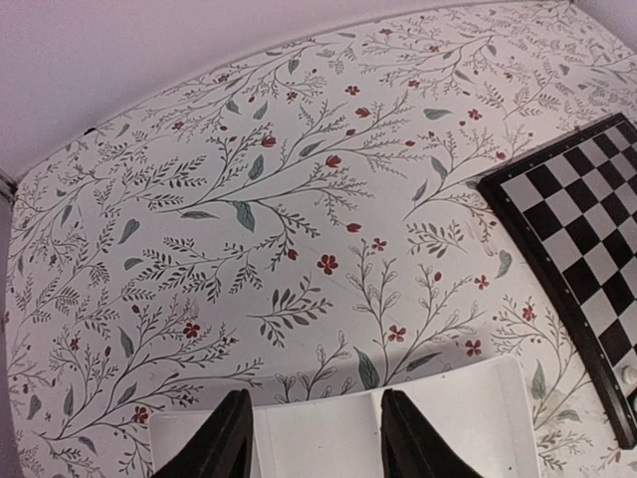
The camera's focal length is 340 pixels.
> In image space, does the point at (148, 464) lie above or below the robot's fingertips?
below
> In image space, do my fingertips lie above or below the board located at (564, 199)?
below
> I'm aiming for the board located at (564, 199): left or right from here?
right
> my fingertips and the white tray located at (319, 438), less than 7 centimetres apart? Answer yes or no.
no
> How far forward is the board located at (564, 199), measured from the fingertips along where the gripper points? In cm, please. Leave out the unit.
18.6
